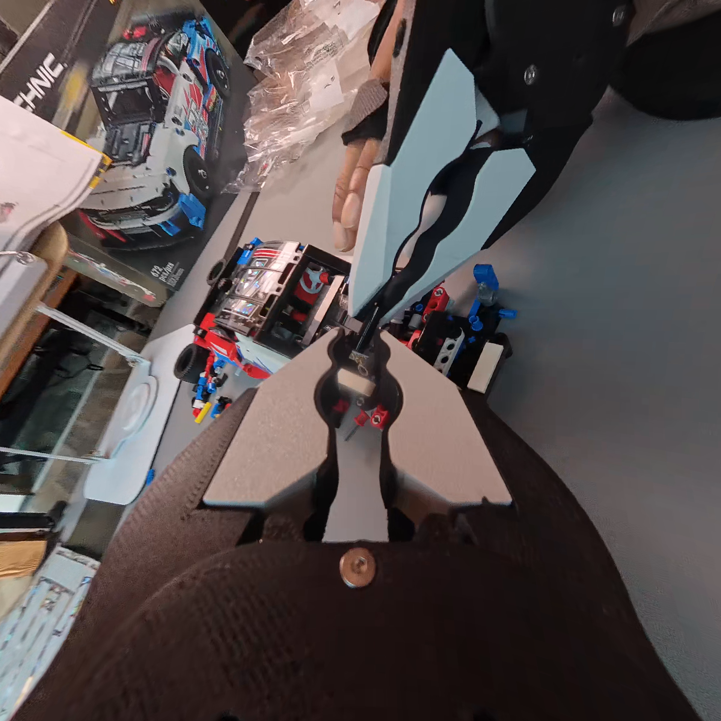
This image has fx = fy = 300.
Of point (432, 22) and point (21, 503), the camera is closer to point (432, 22).
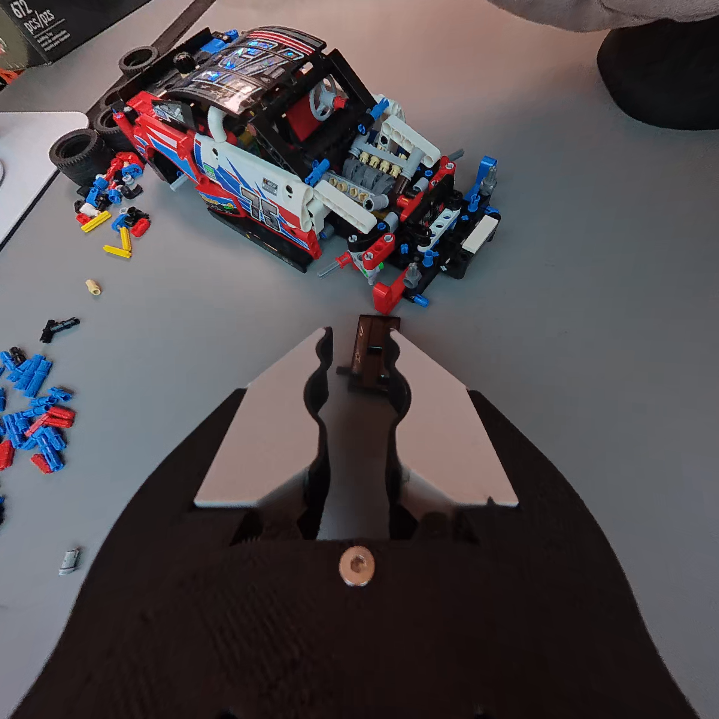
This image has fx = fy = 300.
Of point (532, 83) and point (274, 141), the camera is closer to point (274, 141).
